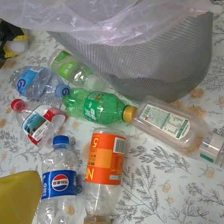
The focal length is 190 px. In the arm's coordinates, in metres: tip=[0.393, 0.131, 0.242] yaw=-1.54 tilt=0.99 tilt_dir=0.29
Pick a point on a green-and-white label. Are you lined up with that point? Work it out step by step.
Green-and-white label: pixel (176, 125)
Going straight down, the gripper lands at: (194, 198)
Gap right in the picture: about -0.001 m
Gap up in the picture: about 0.090 m
Picture right, in the arm's axes = (cos(yaw), sin(yaw)) = (cos(-1.54), sin(-1.54)) = (0.031, -1.000)
Picture up, in the arm's axes = (-sin(yaw), cos(yaw)) = (1.000, 0.031)
Move = gap right * picture right + gap up * picture up = -0.001 * (0.031, -1.000) + 0.090 * (1.000, 0.031) = (0.090, 0.004) m
New position = tip + move = (0.393, 0.131) + (0.090, 0.004) = (0.483, 0.135) m
Length of the move = sqrt(0.090^2 + 0.004^2) = 0.090 m
Lined up (within 0.02 m)? 0.090 >= 0.02, so no
